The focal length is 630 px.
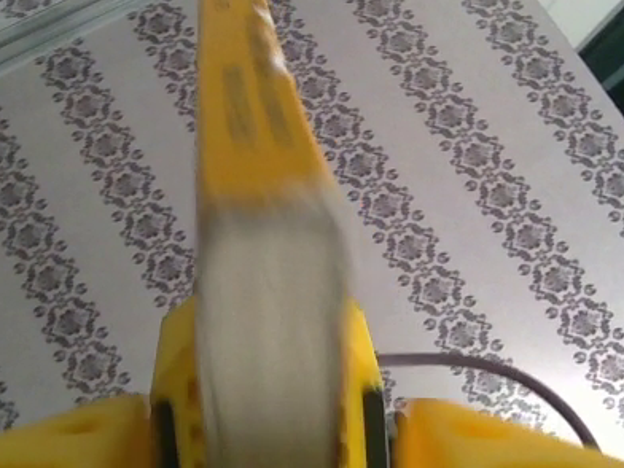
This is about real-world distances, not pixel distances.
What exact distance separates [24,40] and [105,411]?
822 mm

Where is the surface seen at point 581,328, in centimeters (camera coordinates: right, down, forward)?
(32.1, 11.2, 77.2)

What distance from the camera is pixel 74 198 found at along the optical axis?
2.511 feet

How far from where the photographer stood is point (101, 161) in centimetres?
77.6

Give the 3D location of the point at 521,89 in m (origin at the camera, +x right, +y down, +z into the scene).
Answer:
(0.272, -0.188, 0.821)

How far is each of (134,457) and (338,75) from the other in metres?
0.773

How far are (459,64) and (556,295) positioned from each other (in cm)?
31.6

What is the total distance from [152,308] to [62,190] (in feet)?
0.618

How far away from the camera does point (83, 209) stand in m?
0.763

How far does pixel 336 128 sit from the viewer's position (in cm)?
80.1

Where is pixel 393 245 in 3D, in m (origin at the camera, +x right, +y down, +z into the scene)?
(0.100, 0.014, 0.780)

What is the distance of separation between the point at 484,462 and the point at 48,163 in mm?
792

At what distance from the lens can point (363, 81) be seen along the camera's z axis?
814mm

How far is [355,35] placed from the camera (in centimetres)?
82.5

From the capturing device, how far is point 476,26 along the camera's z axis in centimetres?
83.4

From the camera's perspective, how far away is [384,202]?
0.788 m

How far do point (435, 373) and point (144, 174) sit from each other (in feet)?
1.406

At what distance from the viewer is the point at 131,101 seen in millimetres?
793
